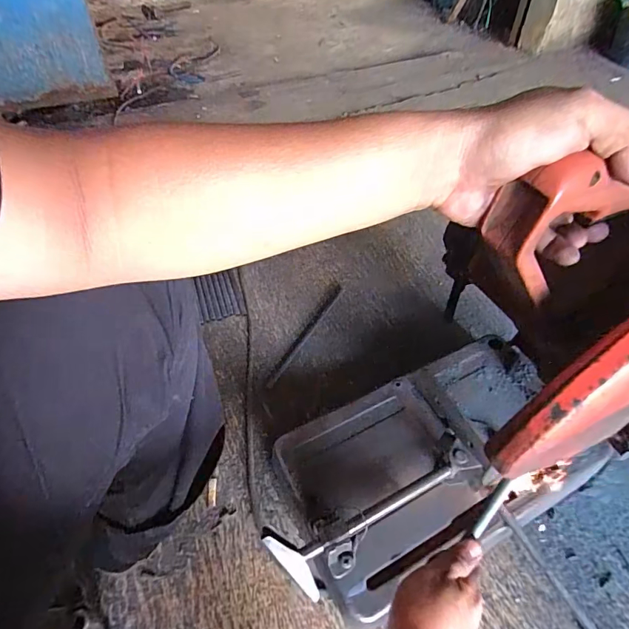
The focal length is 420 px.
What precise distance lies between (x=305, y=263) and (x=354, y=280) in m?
0.12

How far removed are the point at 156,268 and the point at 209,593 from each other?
19.25 inches

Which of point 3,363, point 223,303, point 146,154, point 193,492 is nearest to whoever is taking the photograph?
point 146,154

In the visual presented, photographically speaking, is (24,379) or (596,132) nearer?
(596,132)

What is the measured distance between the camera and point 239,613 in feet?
1.78

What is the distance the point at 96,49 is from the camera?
1303 millimetres

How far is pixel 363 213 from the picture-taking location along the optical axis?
10.30 inches

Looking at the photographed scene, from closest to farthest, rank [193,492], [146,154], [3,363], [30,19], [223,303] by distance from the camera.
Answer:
[146,154], [3,363], [193,492], [223,303], [30,19]

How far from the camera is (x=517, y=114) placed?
8.40 inches

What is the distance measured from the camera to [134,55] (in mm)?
1717

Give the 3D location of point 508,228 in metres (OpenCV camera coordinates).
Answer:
(0.118, -0.052, 0.254)

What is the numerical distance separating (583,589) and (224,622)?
474 millimetres

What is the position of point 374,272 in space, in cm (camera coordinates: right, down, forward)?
(13.6, -9.4, 94.0)

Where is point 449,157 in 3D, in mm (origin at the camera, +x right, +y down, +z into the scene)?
(74, -86, 230)

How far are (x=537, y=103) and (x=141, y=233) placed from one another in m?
0.23

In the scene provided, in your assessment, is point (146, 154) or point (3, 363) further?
point (3, 363)

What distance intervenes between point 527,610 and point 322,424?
0.36 metres

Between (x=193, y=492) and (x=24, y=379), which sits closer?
(x=24, y=379)

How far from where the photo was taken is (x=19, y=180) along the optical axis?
0.694ft

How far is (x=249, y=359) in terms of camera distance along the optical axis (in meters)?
0.79

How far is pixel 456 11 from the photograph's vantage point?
206.0 centimetres

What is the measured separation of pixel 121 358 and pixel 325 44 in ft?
6.54

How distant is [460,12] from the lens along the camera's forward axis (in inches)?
80.52
